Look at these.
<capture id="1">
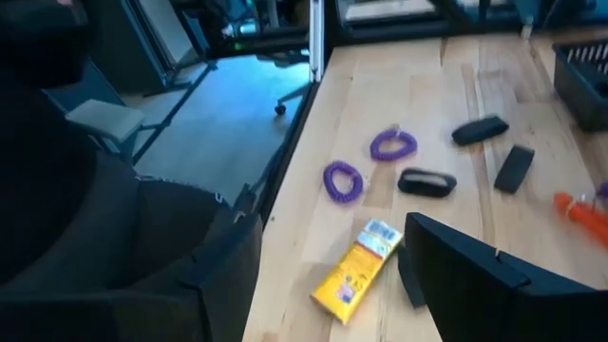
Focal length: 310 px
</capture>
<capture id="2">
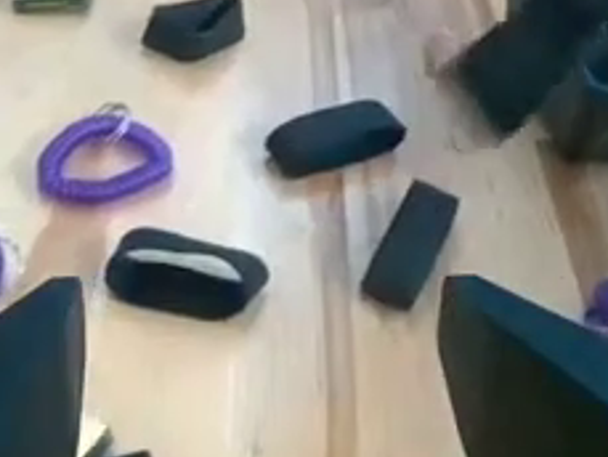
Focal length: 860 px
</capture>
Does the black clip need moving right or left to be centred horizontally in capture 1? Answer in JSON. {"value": "left"}
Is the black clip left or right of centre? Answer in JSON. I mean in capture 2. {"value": "left"}
